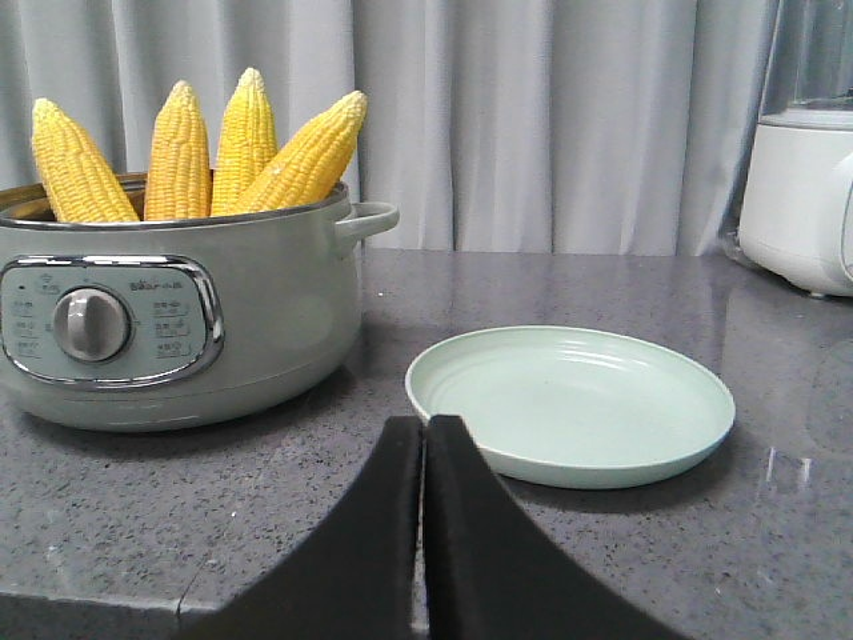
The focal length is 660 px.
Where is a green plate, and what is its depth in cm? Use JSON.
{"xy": [569, 402], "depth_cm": 43.3}
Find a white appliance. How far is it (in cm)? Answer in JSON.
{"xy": [800, 202], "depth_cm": 64.8}
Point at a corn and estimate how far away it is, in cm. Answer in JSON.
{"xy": [201, 152], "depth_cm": 52.6}
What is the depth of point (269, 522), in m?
0.33
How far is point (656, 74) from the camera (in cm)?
77.0
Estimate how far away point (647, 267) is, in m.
0.79
